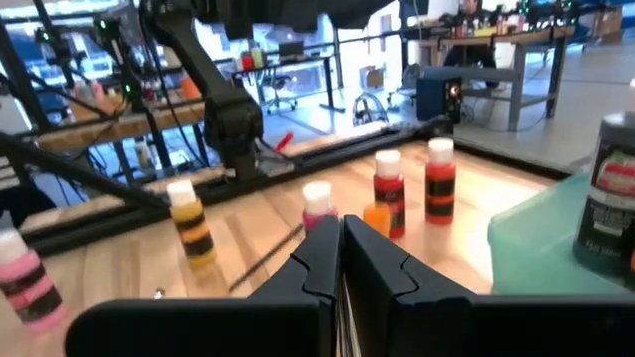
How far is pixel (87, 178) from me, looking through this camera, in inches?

Around 16.8 in.

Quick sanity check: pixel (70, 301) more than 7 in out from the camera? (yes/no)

yes

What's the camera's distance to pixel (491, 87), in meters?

Maybe 3.339 m.

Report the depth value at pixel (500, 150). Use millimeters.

It's 531 mm away.

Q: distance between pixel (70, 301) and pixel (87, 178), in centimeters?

Close to 16.0 cm.

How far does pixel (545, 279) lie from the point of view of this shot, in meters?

Roughly 0.237 m from the viewpoint.

